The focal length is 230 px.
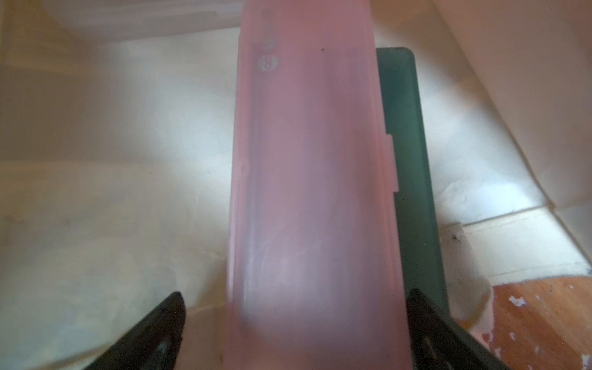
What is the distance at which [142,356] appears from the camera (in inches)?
2.89

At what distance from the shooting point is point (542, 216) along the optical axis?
0.363 feet

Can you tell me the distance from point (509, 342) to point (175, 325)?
194mm

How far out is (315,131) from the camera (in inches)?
4.20

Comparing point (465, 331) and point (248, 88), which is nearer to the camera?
point (465, 331)

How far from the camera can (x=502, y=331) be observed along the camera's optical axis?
0.146 meters

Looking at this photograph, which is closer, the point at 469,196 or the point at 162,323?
the point at 162,323

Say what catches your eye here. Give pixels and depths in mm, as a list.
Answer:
- dark green flat case (407, 135): 120 mm
- translucent pink pencil case (306, 152): 105 mm

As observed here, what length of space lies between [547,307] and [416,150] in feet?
0.462

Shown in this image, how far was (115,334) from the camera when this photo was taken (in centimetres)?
12.7

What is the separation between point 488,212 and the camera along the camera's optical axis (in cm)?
12.3

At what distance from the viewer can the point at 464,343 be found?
69 millimetres

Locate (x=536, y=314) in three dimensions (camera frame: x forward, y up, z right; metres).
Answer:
(0.150, -0.078, 0.157)

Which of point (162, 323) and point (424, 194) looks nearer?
point (162, 323)

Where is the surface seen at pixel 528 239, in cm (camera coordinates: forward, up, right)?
(11.4, -2.5, 11.6)

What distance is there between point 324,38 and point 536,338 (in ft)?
0.708

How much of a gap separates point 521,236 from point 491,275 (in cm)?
2.4

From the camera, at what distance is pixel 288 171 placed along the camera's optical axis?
0.339 ft
